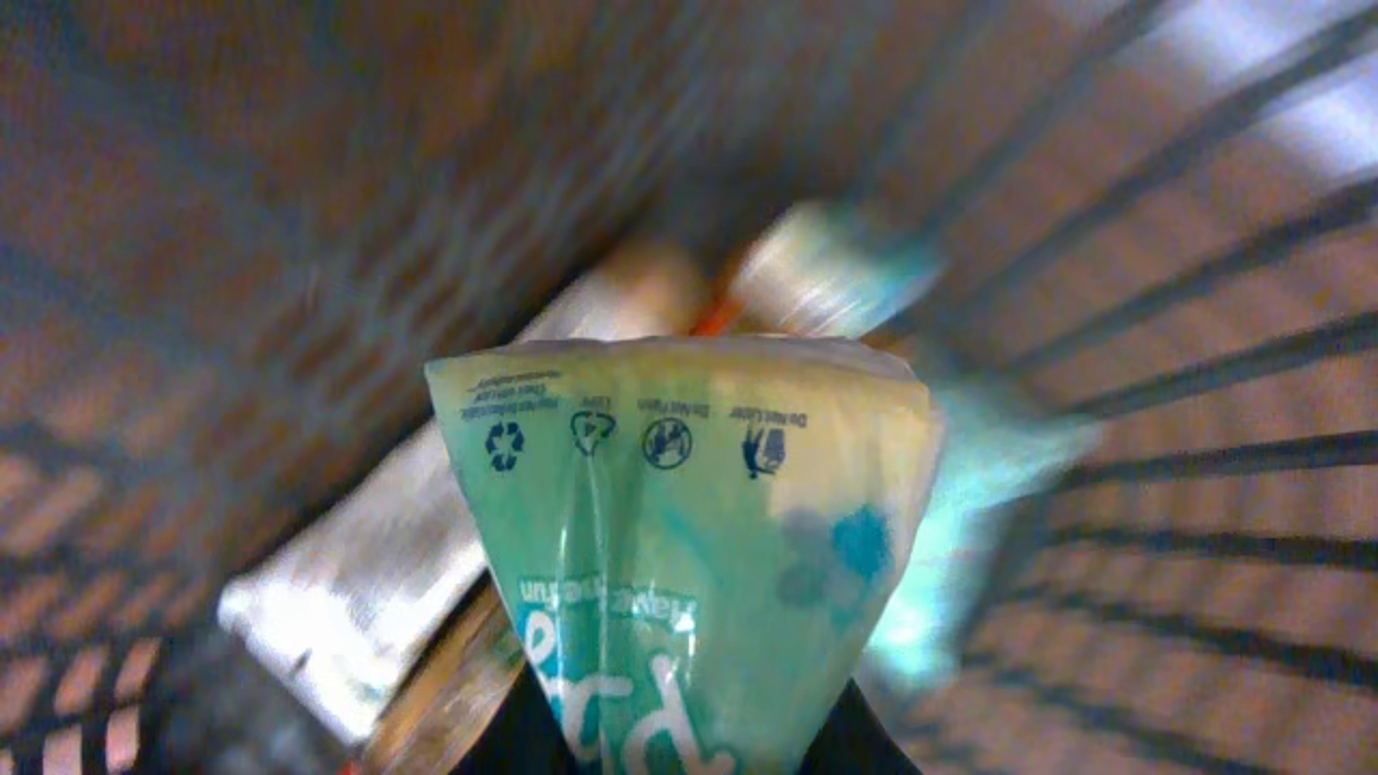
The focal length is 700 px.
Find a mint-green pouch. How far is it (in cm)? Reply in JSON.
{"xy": [696, 472], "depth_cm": 6.8}
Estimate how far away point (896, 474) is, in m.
0.073
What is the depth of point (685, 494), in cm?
6.7
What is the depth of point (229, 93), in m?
0.135
